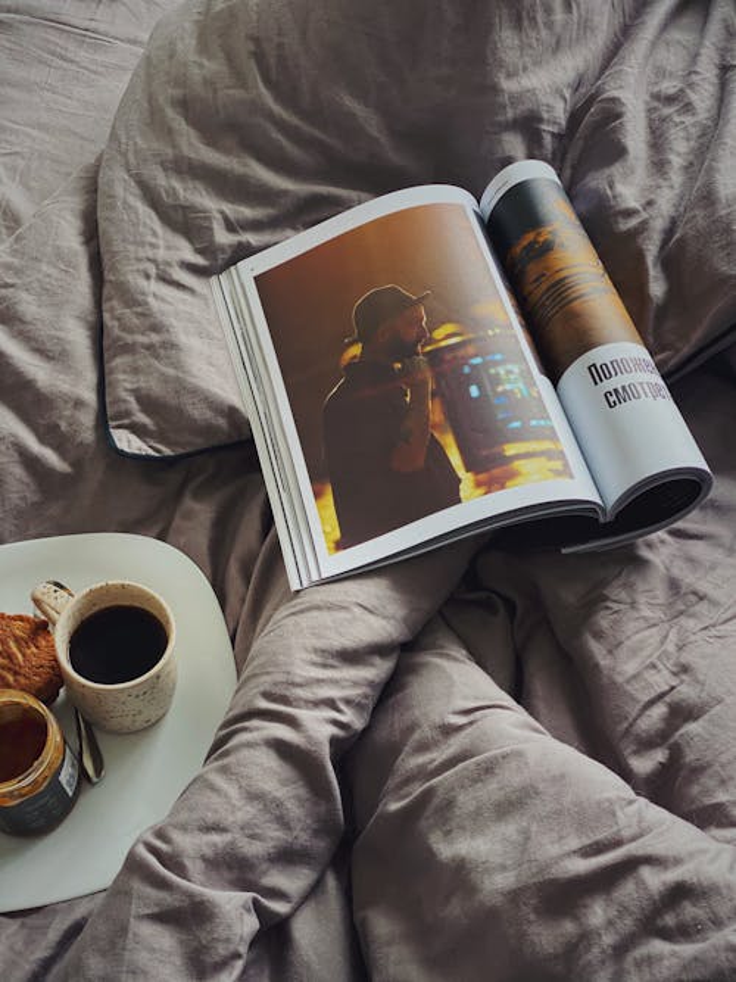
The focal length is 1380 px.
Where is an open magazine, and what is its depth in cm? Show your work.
Pixel: (451, 382)
Edges: (225, 329), (694, 443)
Size in pixels = √((694 − 225)² + (443 − 329)²) = 483 px
Real size ≈ 37.1 cm
Distance = focal length × real size / size in pixels = 1380 × 37.1 / 483 = 106.0 cm
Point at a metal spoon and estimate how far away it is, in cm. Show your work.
Pixel: (89, 750)
Edges: (75, 707), (96, 782)
Size in pixels = √((96 − 75)² + (782 − 707)²) = 78 px
Real size ≈ 5.4 cm
Distance = focal length × real size / size in pixels = 1380 × 5.4 / 78 = 95.5 cm
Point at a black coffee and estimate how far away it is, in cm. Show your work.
Pixel: (117, 644)
Edges: (69, 658), (165, 630)
Size in pixels = √((165 − 69)² + (658 − 630)²) = 100 px
Real size ≈ 6.9 cm
Distance = focal length × real size / size in pixels = 1380 × 6.9 / 100 = 95.2 cm
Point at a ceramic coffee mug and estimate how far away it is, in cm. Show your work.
Pixel: (112, 651)
Edges: (52, 580), (152, 722)
Size in pixels = √((152 − 52)² + (722 − 580)²) = 174 px
Real size ≈ 11.9 cm
Distance = focal length × real size / size in pixels = 1380 × 11.9 / 174 = 94.4 cm
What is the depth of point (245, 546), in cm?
107.2
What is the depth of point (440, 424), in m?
1.038
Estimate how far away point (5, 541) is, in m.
1.064
